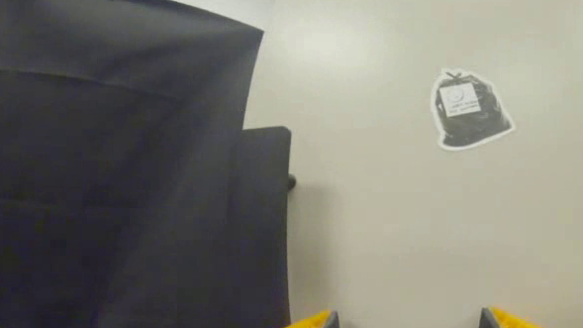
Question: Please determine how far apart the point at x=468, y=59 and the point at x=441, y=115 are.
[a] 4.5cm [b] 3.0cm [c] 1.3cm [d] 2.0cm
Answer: a

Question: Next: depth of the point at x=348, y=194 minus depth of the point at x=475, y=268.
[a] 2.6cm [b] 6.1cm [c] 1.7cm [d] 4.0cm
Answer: d

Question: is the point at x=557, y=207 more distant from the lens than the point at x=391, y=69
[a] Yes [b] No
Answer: b

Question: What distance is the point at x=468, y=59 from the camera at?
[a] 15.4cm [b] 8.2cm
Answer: a

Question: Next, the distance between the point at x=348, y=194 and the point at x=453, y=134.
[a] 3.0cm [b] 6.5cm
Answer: b

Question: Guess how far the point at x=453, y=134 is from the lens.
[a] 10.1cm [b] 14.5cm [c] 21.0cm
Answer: b

